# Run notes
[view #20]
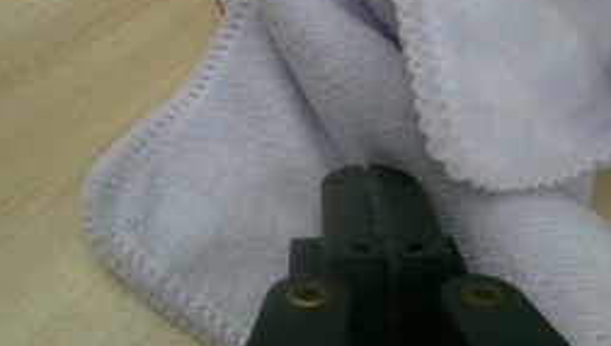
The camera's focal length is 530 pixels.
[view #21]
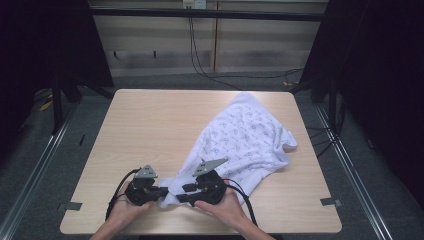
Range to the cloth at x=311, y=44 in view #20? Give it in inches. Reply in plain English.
Roughly 4.0 inches.
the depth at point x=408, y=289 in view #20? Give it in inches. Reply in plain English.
Maybe 3.0 inches.
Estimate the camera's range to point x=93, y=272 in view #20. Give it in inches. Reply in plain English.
It's about 4.4 inches away.
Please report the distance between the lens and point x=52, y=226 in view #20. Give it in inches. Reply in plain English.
4.5 inches from the camera.
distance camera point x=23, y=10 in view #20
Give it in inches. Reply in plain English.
The depth is 5.2 inches.
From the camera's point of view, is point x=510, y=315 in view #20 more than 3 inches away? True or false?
false
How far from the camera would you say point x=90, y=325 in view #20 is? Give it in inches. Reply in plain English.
I'd estimate 4.2 inches.
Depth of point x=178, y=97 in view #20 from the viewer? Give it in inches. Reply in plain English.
Roughly 4.4 inches from the viewpoint.
